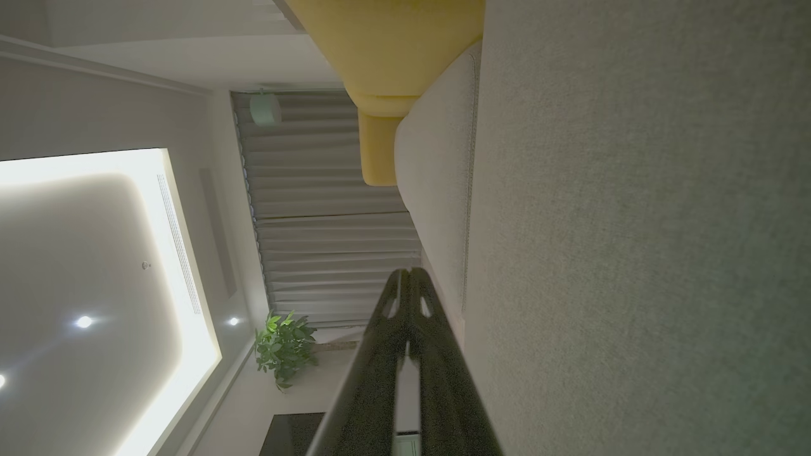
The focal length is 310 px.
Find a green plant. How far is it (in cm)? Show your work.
Pixel: (285, 344)
Opposite edges: (257, 369), (308, 325)
Apparent size = √((308 - 257)² + (369 - 325)²) = 67 px
Actual size ≈ 72.6 cm
Distance from the camera = focal length × actual size / apparent size = 310 × 72.6 / 67 = 335.9 cm
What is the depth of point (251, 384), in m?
3.309
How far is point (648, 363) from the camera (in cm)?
13.3
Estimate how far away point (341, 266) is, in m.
4.035
